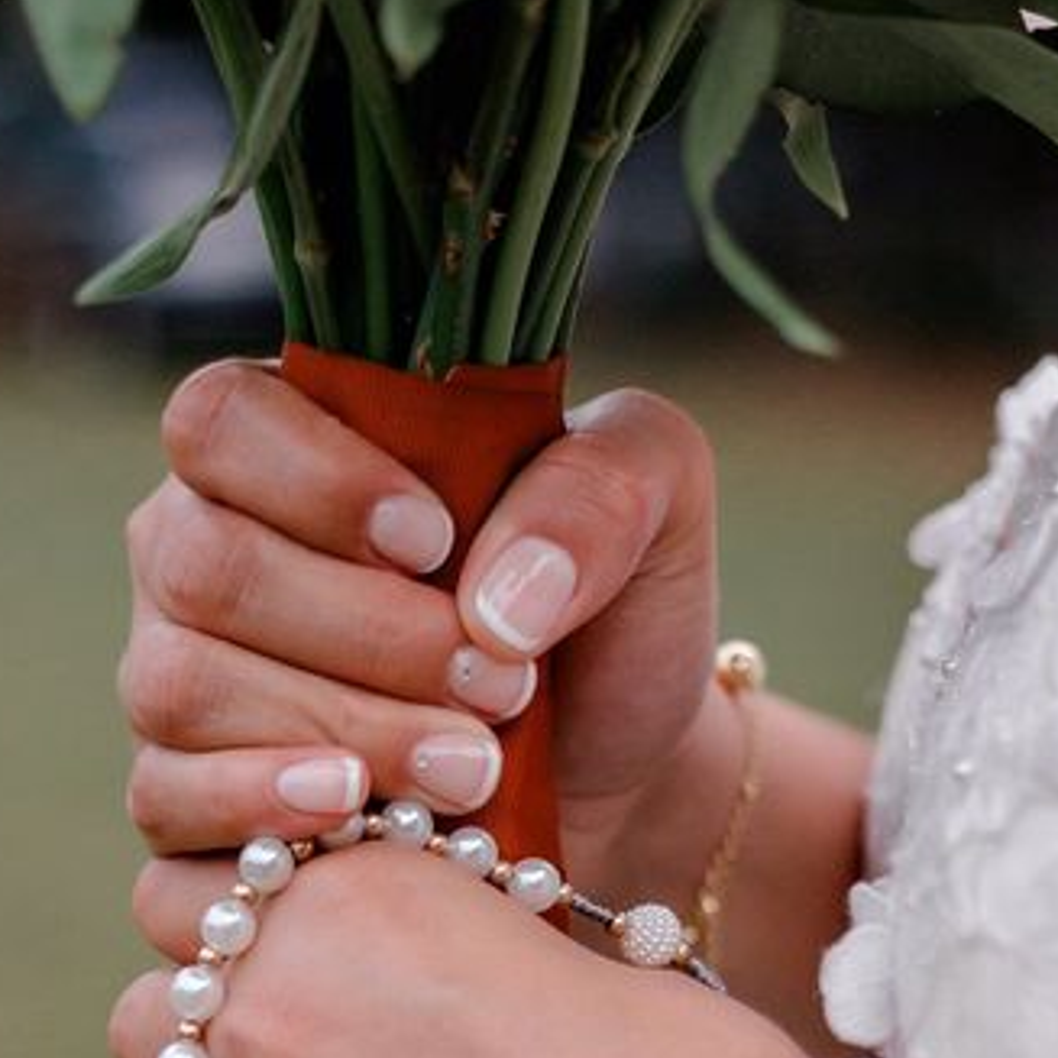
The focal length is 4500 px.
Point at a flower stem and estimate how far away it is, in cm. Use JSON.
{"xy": [541, 153], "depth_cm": 66.8}
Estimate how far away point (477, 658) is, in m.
0.71
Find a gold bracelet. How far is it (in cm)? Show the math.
Position in the image: (723, 862)
Opposite edges: (710, 962), (752, 645)
Apparent size = √((752 - 710)² + (962 - 645)²) = 320 px
Real size ≈ 6.1 cm
Depth = focal length × real size / apparent size = 4500 × 6.1 / 320 = 85.8 cm
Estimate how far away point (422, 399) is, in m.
0.70
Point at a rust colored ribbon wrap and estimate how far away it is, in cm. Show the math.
Position in the image: (470, 480)
Opposite edges: (425, 376), (554, 862)
Apparent size = √((554 - 425)² + (862 - 376)²) = 503 px
Real size ≈ 7.9 cm
Depth = focal length × real size / apparent size = 4500 × 7.9 / 503 = 70.7 cm
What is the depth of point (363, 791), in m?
0.70
